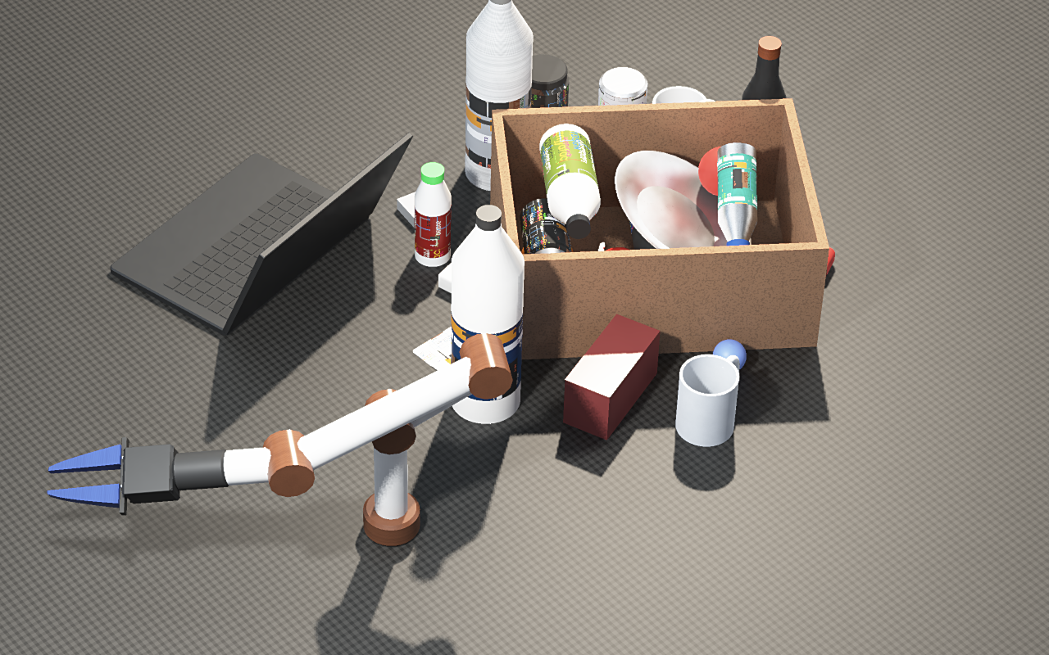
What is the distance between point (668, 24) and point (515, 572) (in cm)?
110.1

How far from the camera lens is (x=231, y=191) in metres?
3.855

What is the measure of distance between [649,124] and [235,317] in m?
0.610

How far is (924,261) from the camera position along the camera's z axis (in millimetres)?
3802

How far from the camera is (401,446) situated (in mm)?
3298

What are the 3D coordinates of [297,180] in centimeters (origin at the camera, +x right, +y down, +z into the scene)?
(-31.0, -20.0, 387.6)

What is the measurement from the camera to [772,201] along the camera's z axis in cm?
387.9

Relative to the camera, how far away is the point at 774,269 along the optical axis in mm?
3577

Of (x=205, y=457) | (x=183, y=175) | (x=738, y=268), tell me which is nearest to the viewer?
(x=205, y=457)

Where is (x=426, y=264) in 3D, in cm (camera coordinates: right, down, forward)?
(-13.0, -8.3, 377.2)

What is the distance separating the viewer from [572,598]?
3.352 meters

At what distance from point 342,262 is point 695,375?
0.529 metres

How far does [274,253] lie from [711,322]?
56.3cm

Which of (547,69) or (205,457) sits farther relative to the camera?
(547,69)

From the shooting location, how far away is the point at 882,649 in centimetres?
330.6

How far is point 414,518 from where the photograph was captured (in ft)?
11.141

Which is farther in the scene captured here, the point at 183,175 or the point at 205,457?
the point at 183,175
